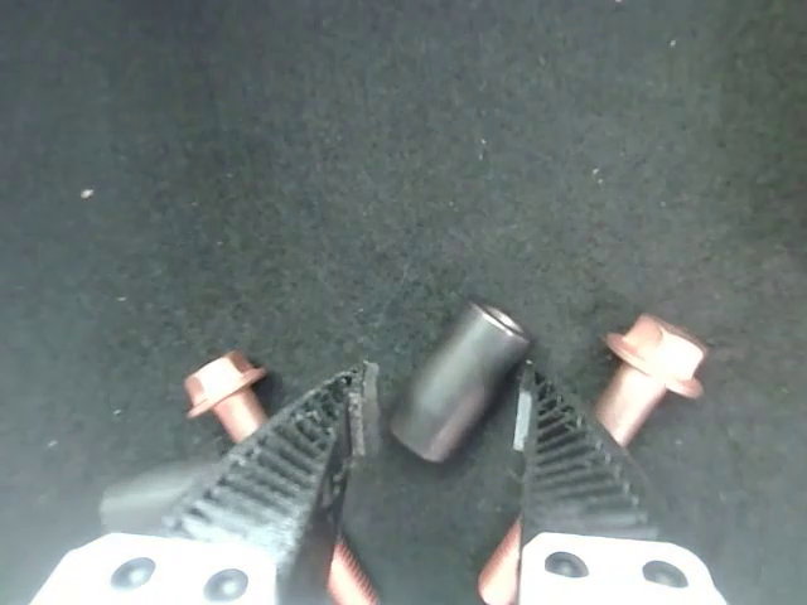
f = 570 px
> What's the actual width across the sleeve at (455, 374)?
17 millimetres.
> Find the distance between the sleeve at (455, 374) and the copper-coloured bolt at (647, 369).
38 millimetres.
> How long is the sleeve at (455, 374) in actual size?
37 millimetres.
